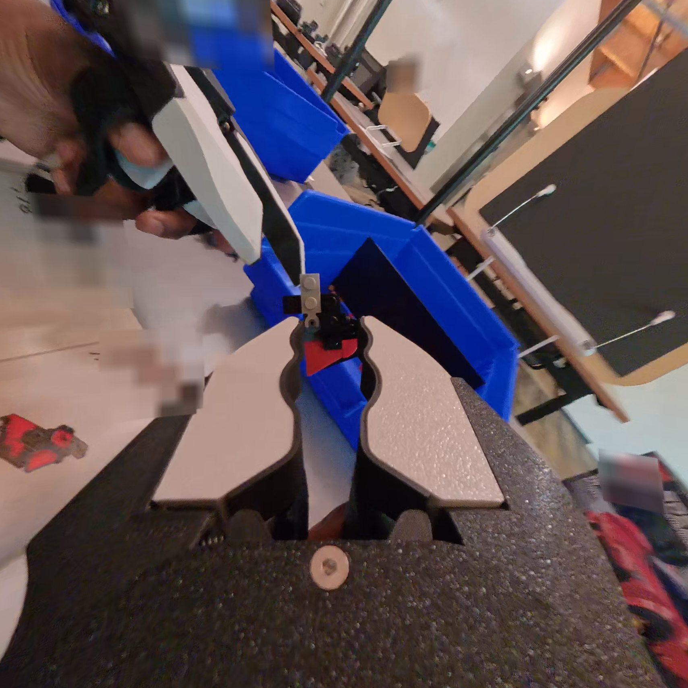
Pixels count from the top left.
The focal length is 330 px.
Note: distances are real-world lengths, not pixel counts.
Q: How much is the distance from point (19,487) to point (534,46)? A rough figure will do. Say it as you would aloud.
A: Five hundred fifty-seven centimetres
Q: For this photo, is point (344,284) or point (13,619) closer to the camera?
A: Point (13,619)
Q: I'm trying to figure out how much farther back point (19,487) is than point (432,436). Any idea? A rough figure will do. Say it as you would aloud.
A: Three centimetres
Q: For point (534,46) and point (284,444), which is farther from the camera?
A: Point (534,46)
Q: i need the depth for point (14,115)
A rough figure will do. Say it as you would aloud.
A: Fourteen centimetres
